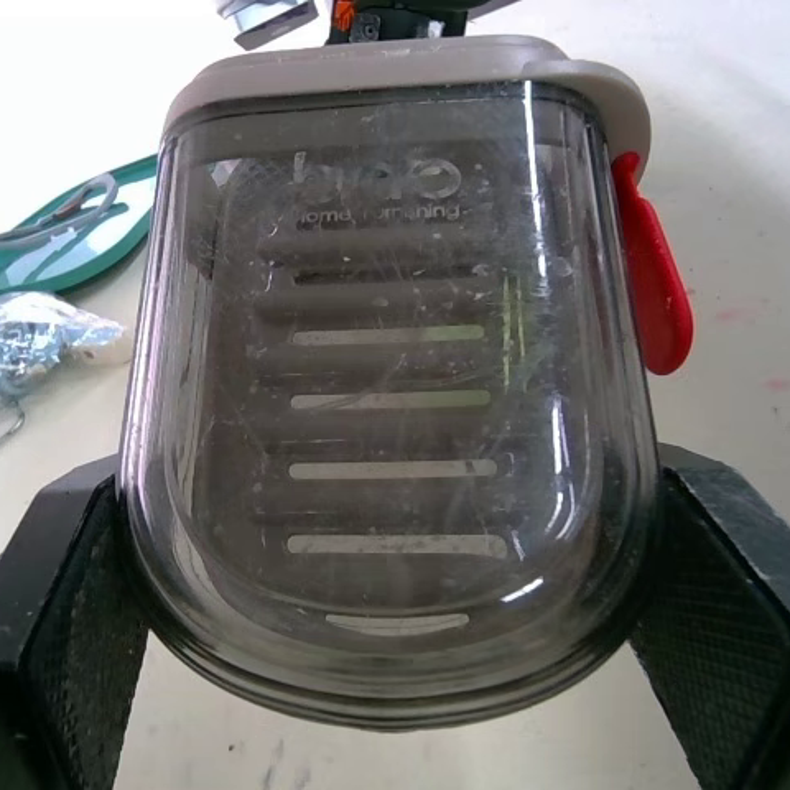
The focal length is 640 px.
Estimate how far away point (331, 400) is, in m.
0.078
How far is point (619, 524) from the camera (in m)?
0.070
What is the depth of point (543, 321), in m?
0.077
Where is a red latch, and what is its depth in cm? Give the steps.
Pixel: (664, 325)
Edges: (631, 154), (674, 370)
Size in the image = sqrt((674 - 631)**2 + (370 - 154)**2) = 220 px
Real size ~ 3.3 cm
Distance = focal length * real size / size in the image = 640 * 3.3 / 220 = 9.6 cm
